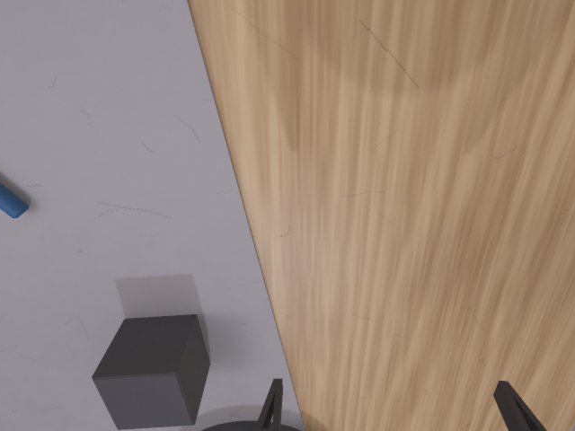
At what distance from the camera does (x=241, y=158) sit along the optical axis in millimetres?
166

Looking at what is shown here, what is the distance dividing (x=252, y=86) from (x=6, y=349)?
0.20m

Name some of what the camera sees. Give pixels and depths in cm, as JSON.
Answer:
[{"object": "cube", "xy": [154, 373], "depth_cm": 17.5}]

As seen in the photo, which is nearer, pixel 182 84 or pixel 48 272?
pixel 182 84

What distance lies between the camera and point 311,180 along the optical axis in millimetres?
169

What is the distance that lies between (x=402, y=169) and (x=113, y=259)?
14.0 centimetres

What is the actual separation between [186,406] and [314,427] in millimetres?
108

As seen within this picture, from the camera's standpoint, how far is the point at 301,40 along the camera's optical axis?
143mm

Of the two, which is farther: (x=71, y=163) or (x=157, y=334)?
(x=157, y=334)

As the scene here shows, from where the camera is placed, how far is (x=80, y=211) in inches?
7.05

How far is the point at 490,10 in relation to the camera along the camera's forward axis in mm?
134

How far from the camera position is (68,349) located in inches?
8.73

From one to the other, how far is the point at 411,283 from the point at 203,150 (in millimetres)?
119

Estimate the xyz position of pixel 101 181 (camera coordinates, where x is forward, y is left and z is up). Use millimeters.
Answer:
(171, 78, 14)

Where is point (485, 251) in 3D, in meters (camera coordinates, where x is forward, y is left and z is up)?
(0.184, -0.097, -0.018)

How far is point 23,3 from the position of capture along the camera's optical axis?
0.14 meters

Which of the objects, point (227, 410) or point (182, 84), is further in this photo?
point (227, 410)

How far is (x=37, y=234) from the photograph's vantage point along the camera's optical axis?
0.19 m
